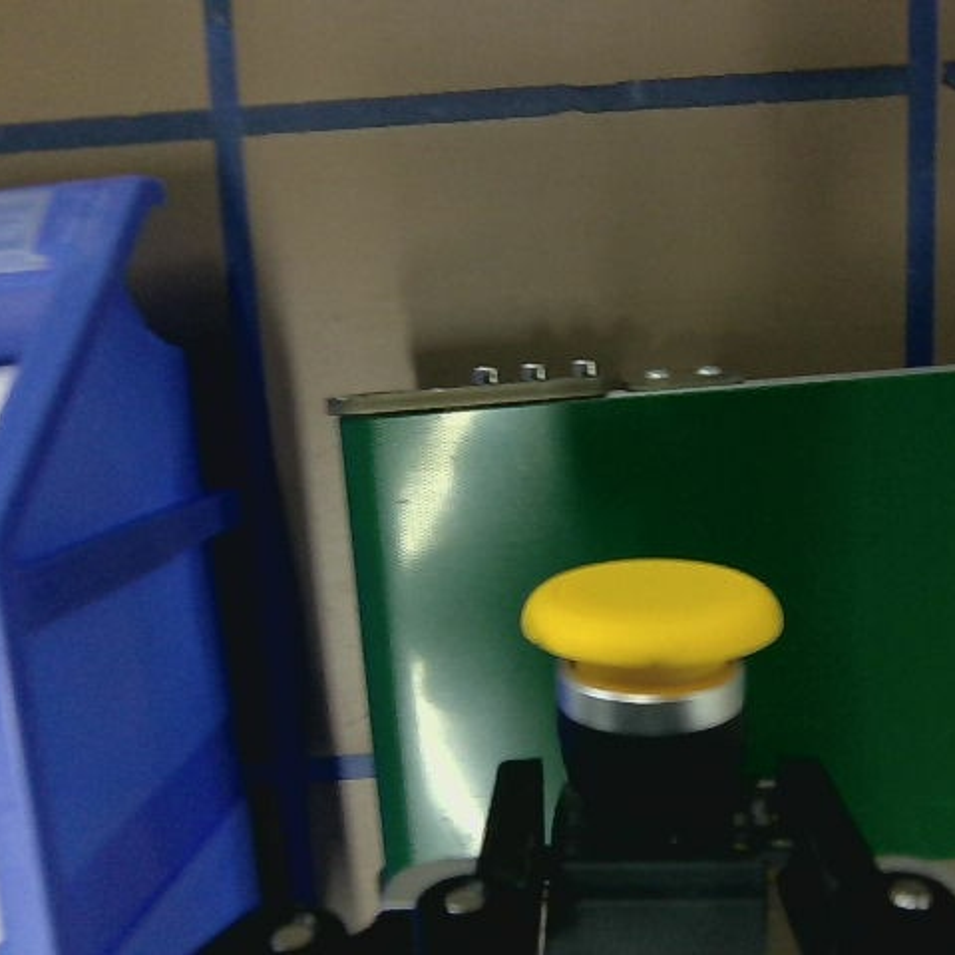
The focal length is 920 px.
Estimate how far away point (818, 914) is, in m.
0.114
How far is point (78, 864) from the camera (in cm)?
23.0
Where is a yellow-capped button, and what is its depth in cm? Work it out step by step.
Position in the image: (647, 621)
Edge pixels: (522, 624), (780, 624)
Span in pixels = 780 − 522 = 258 px
Real span ≈ 4.3 cm
Distance = focal length × real span / span in pixels = 920 × 4.3 / 258 = 15.3 cm
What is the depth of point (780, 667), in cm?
25.1
